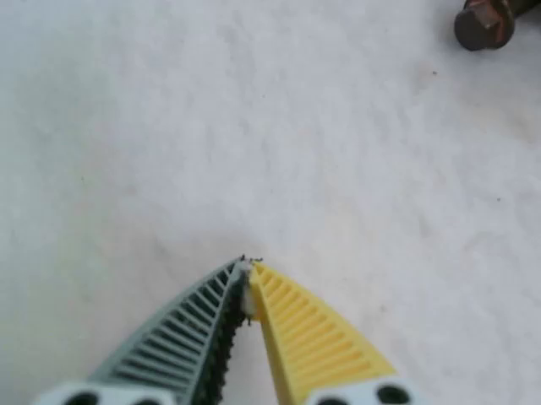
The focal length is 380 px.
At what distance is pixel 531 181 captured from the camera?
0.137 metres

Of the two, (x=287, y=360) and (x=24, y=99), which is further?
(x=24, y=99)

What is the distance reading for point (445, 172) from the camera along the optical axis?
5.58 inches

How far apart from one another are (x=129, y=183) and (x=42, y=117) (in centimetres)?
5.3

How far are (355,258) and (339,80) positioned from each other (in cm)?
7.1

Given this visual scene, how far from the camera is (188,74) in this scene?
0.163 metres

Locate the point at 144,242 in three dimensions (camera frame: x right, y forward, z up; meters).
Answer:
(-0.051, 0.155, -0.016)

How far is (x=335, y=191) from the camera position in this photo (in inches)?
5.78

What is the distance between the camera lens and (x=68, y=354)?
0.488 ft

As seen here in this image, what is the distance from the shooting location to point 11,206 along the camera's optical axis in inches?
6.39

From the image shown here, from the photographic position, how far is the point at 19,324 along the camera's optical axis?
15.3 cm

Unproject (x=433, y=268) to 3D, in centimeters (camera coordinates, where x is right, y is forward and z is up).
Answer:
(5.8, 13.8, -2.4)

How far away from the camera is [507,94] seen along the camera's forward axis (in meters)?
0.142

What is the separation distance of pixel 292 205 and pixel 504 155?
0.259 ft

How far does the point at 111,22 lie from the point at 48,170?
7.1 centimetres

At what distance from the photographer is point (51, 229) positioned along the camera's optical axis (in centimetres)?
16.1

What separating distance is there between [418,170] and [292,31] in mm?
76

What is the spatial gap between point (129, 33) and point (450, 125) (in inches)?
5.52

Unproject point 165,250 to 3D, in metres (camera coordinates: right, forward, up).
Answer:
(-0.042, 0.153, -0.019)

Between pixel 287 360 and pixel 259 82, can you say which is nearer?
pixel 287 360

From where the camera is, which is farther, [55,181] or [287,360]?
[55,181]
